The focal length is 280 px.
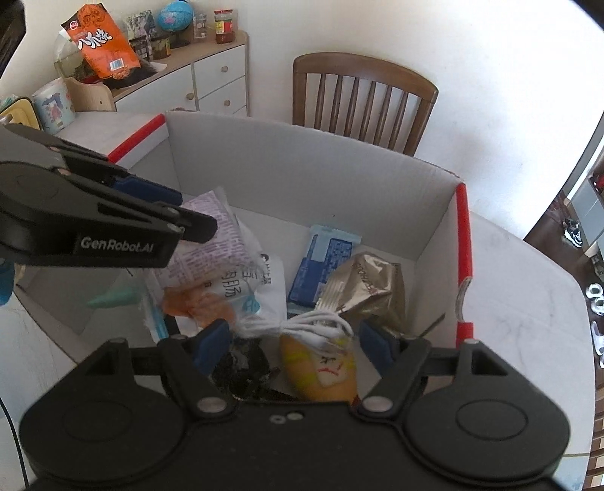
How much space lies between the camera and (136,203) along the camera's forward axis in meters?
0.101

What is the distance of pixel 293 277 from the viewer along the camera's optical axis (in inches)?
9.91

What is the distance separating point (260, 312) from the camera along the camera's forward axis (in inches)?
7.66

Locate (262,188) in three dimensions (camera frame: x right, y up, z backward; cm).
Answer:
(-3.1, 6.7, -26.5)

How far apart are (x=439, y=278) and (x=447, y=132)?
0.873 m

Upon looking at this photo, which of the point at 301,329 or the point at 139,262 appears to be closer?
the point at 139,262

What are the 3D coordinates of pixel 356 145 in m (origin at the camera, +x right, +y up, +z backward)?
(0.046, 0.085, -0.198)

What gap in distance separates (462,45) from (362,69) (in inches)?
13.40

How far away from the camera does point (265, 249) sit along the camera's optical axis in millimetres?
268

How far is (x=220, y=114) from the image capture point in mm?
216

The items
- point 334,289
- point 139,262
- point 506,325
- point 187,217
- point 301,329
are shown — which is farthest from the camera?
point 506,325

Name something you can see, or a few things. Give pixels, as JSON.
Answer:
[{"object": "coiled white cable", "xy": [302, 327]}]

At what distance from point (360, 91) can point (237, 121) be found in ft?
2.516

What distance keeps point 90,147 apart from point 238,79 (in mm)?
699

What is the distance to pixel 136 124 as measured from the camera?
0.426 metres

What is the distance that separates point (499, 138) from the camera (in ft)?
2.316

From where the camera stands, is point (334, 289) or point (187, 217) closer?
point (187, 217)

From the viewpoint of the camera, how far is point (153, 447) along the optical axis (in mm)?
39
